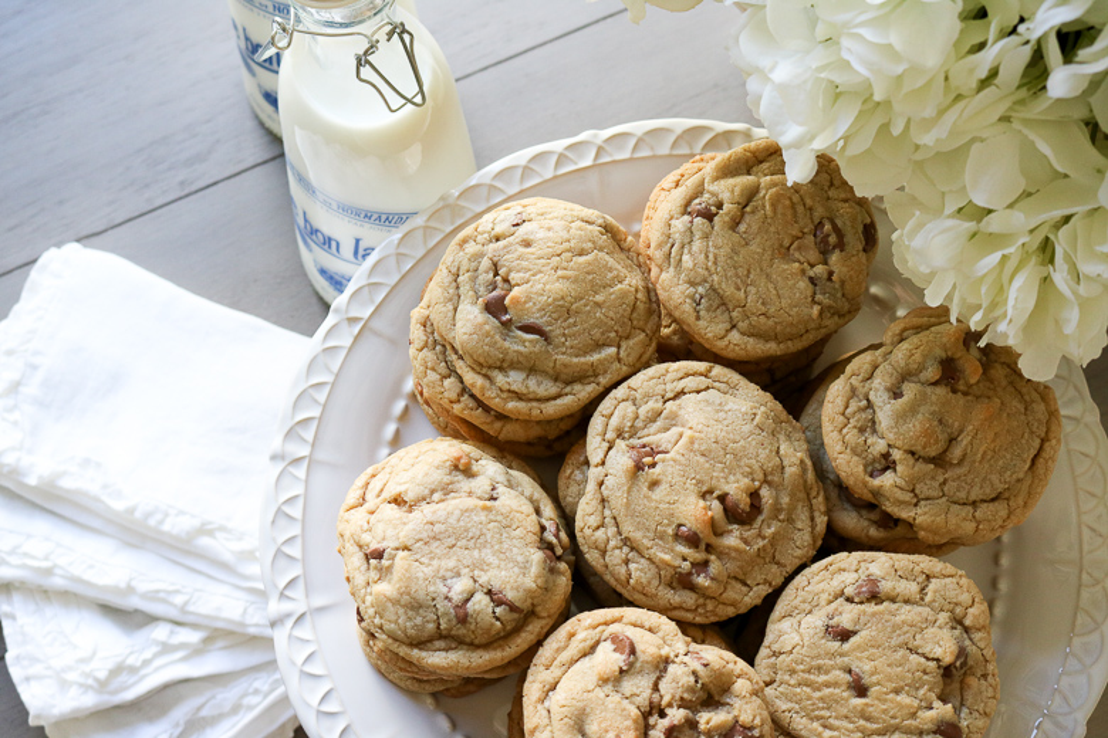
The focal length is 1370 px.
[INFO] width (the chocolate chip cookie at 695,493): 0.077m
[INFO] depth reading for the stack of cookies at 452,564: 0.427m
[INFO] straight-line distance the stack of cookies at 452,564 to the chocolate chip cookie at 695,493: 0.080m
[INFO] width across the stack of cookies at 452,564: 0.080m
[INFO] camera depth of the chocolate chip cookie at 695,493: 0.432m
